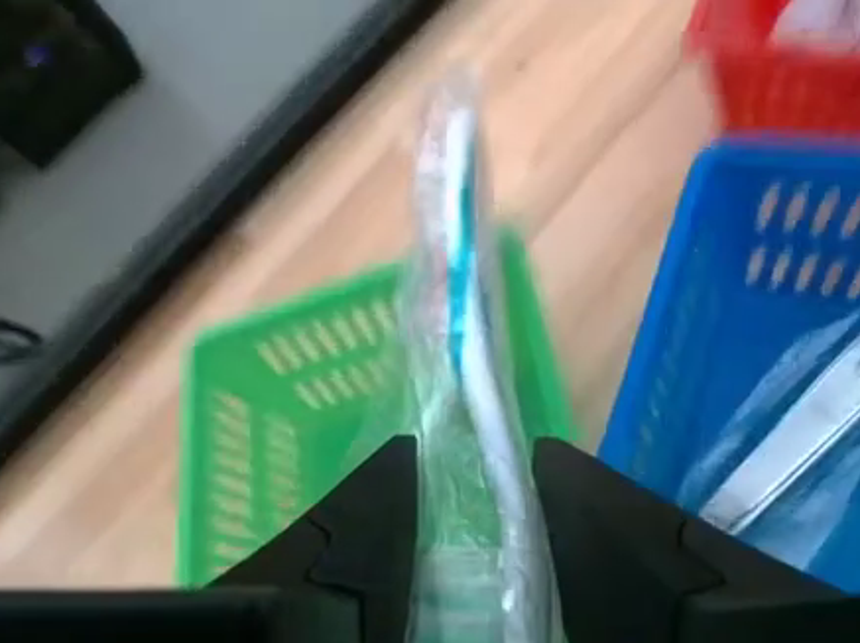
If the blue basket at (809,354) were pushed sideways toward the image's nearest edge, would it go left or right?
right
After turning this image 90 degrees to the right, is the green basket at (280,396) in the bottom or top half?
top
